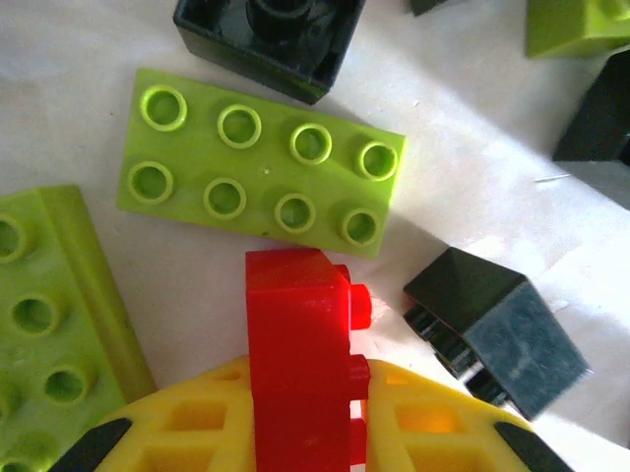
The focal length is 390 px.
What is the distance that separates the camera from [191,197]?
0.087 meters

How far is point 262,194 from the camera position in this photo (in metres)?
0.089

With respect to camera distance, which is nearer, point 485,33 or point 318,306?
point 318,306

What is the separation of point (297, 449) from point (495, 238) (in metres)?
0.080

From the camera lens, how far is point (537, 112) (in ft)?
0.354

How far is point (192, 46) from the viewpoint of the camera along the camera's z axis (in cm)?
8.2

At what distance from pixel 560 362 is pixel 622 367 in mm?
69

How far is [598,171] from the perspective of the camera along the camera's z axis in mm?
98

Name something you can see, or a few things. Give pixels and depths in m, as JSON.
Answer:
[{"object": "table", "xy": [472, 148], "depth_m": 0.107}, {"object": "lime brick", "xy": [262, 161], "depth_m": 0.087}, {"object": "red brick", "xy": [300, 354], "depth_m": 0.070}]

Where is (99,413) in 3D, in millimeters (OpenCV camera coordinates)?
(-46, 39, 85)

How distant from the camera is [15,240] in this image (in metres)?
0.077

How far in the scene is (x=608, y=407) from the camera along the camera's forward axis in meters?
0.132

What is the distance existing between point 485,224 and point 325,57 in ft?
0.222

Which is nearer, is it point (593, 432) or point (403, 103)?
point (403, 103)

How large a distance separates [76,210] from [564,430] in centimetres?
16.3

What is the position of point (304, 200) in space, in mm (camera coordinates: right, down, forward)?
(-1, -9, 89)

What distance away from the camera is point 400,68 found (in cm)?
10.0

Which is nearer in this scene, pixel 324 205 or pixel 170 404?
pixel 170 404
